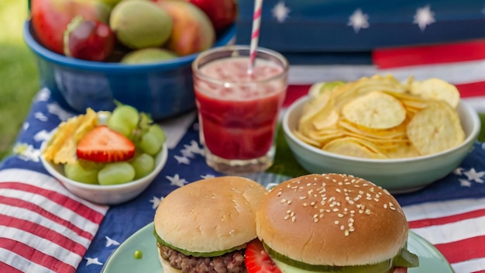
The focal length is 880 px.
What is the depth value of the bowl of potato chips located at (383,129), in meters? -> Close to 0.774 m.
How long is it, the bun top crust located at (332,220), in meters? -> It's 0.109 m long.
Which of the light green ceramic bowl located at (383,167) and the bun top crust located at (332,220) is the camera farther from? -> The light green ceramic bowl, by depth.
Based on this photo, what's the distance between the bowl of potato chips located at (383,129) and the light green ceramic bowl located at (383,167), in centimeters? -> Straight line: 4.2 cm.
